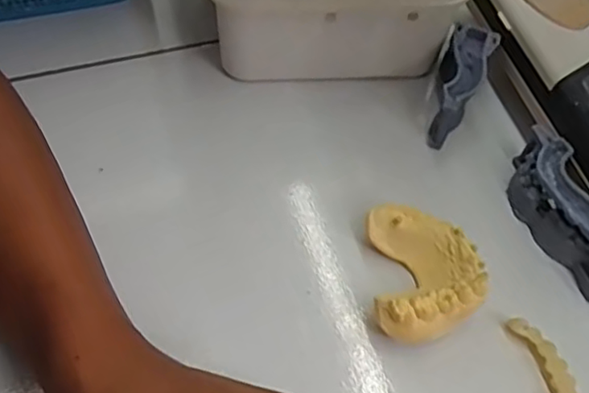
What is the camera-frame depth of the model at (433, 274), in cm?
31.4
